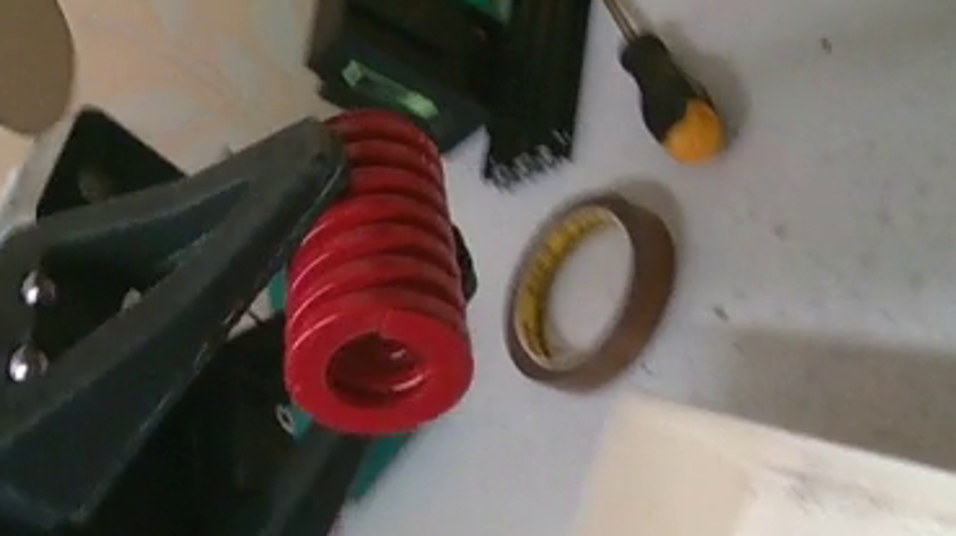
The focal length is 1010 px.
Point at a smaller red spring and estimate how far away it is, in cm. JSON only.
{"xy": [382, 361], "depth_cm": 16.6}
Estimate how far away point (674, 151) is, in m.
0.451
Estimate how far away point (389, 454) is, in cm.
61.0
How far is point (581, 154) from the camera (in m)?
0.547
